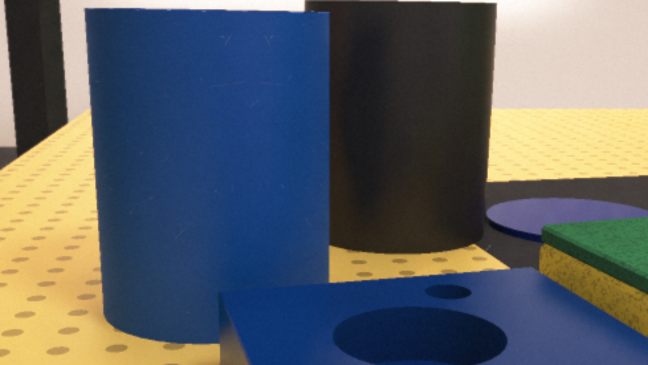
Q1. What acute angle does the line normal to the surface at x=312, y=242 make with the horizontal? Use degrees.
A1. 0°.

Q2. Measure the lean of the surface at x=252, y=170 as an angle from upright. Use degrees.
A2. 0°.

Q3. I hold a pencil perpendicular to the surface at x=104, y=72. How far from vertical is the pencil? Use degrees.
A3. 90°.

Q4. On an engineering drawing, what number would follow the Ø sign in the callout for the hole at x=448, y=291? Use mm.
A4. 14 mm.

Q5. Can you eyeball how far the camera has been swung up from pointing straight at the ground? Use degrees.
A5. 79°.

